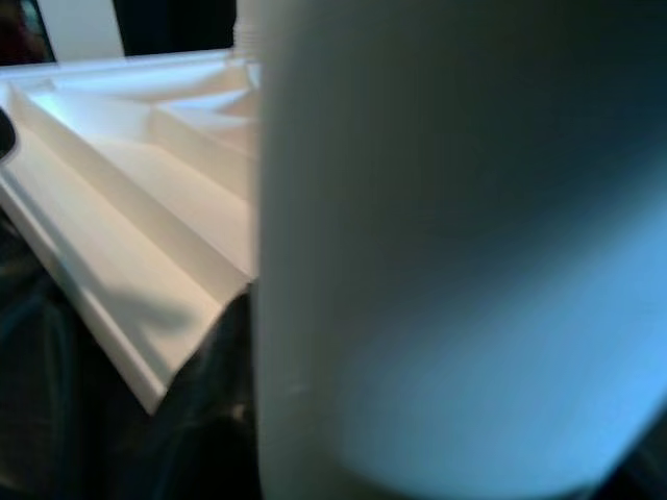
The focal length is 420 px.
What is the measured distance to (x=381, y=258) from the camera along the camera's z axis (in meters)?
0.056

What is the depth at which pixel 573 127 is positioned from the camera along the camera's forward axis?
0.157 ft

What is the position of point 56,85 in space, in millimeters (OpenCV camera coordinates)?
(-229, -134, 344)

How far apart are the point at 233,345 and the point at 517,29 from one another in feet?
0.188

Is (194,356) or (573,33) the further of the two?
(194,356)

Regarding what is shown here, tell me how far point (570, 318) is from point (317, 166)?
0.039 metres

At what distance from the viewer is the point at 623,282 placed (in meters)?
0.054

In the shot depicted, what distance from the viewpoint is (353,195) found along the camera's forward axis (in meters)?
0.054

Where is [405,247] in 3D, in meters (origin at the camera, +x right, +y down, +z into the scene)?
(0.010, 0.000, 0.055)

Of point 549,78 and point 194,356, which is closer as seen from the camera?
point 549,78

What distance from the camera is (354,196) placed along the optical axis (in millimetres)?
54

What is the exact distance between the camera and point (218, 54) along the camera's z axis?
466 millimetres

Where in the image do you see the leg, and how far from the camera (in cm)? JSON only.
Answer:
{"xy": [459, 251], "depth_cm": 5.4}

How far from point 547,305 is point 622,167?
1.9 cm

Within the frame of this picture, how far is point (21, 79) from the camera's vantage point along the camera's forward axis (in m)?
0.333

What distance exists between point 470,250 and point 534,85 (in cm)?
2.1

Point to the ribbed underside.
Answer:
[137, 208]

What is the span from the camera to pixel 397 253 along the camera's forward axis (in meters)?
0.056
